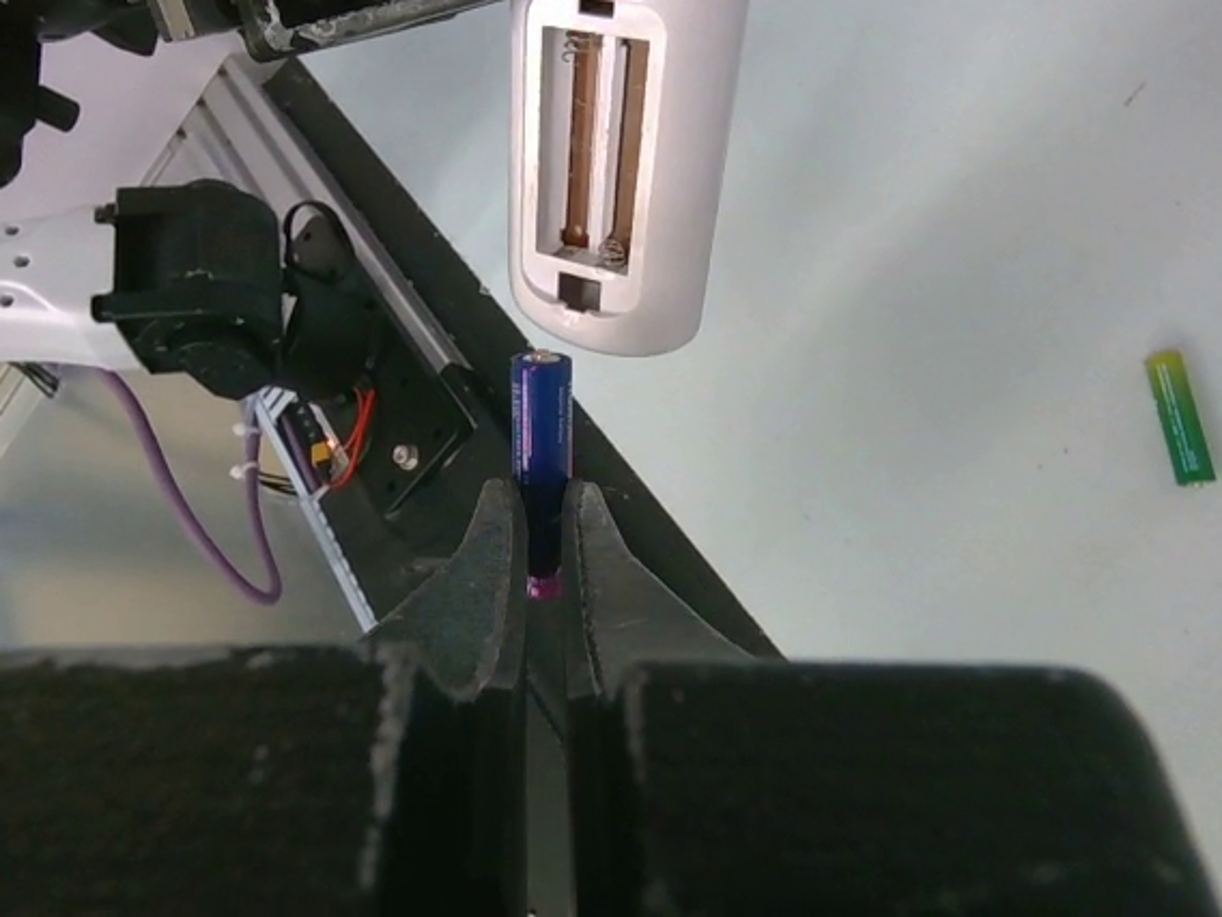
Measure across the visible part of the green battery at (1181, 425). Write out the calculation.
Actual span: about 4.4 cm
Endpoints: (1161, 352), (1197, 483)
Apparent span = sqrt((1197 - 1161)^2 + (483 - 352)^2) = 136 px
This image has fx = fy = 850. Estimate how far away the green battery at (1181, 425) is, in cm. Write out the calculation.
Depth = focal length * actual span / apparent span = 850 * 4.4 / 136 = 27.5 cm
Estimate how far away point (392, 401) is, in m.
0.455
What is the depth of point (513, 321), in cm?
43.6
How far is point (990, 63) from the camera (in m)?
0.328
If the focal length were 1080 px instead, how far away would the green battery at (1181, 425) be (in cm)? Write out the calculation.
Depth = focal length * actual span / apparent span = 1080 * 4.4 / 136 = 34.9 cm
